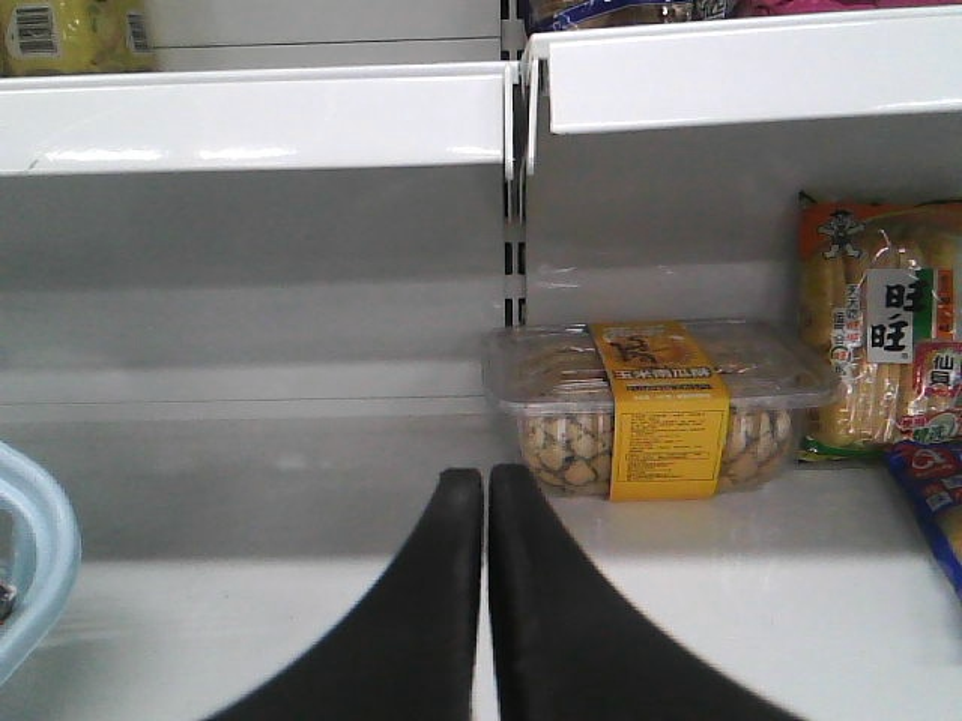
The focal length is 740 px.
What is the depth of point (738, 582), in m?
0.451
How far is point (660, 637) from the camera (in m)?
0.072
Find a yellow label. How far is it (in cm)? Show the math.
Location: (669, 391)
Opposite edges: (614, 415), (728, 401)
Size in pixels = sqrt((728 - 614)^2 + (415 - 401)^2) = 115 px
Actual size: about 7.3 cm
Depth = focal length * actual size / size in pixels = 740 * 7.3 / 115 = 47.0 cm
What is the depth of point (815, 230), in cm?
56.5
